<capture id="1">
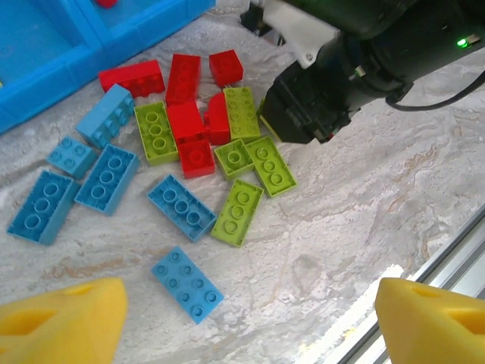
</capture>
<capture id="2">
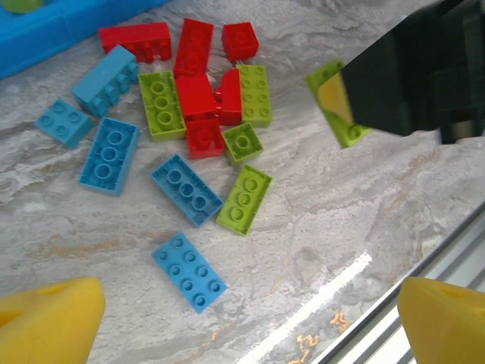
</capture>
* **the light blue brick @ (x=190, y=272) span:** 0.063 m
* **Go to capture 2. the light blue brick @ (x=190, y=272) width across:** 0.031 m
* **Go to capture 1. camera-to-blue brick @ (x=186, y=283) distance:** 0.260 m
